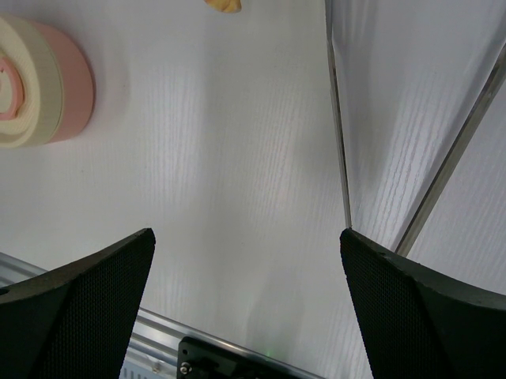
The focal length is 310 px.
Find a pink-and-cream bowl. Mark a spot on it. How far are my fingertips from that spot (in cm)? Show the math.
Where the fingertips would meet: at (245, 234), depth ≈ 14.9 cm
Pink-and-cream bowl: at (46, 82), depth ≈ 26.1 cm
Ahead = object depth − fingertip depth = 26.1 − 14.9 = 11.2 cm
Right of the fingertips ≈ -17.3 cm
Down from the fingertips ≈ -11.4 cm
Total distance = √(ahead² + right² + down²) = √(11.2² + (-17.3)² + (-11.4)²) = 23.6 cm
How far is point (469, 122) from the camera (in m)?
0.214
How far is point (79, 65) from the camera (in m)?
0.289
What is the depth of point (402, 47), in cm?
21.6
